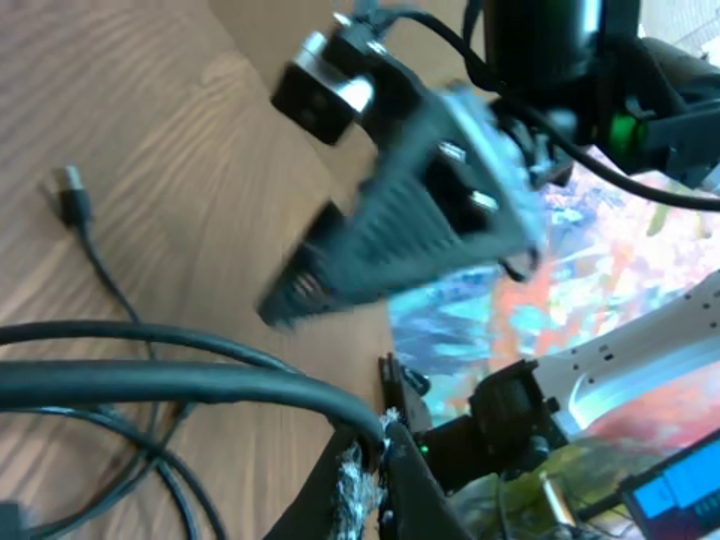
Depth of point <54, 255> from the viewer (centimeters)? 25.6 centimeters
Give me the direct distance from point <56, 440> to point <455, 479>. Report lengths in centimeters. 35.5 centimeters
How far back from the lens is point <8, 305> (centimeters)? 22.1 centimeters
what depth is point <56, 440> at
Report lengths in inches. 8.2 inches
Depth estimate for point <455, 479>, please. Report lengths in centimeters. 45.8 centimeters
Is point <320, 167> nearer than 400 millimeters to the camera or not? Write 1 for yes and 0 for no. 0
